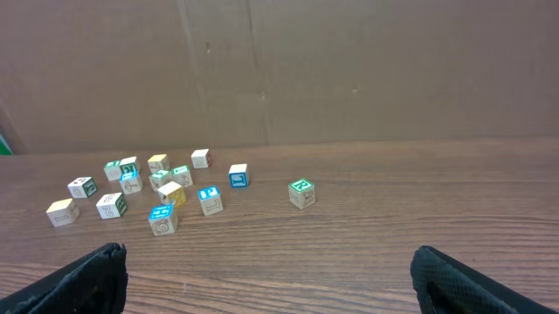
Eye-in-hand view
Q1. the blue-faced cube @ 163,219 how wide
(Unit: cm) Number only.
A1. 3.6

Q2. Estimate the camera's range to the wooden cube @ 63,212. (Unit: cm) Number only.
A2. 45.1

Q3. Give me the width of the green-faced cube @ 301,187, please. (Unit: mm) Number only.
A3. 39

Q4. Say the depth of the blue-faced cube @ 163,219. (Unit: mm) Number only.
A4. 392

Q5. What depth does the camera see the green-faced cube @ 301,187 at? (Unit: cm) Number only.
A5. 41.7

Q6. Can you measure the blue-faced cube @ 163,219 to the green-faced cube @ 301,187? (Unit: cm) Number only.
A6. 19.9

